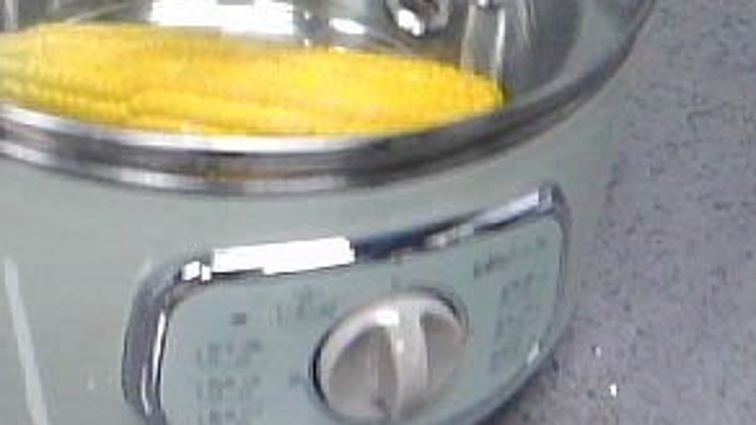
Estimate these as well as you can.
Question: To grasp the knob at (x=389, y=361), what opening width is needed, in cm?
Answer: 3.9 centimeters, roughly.

Question: What's the z-distance of the yellow corn cob from the camera, in cm?
Answer: Maybe 37.6 centimeters.

Question: Distance of the knob at (x=389, y=361) relative to the yellow corn cob at (x=135, y=76), in cm?
Answer: It's about 13.2 centimeters.

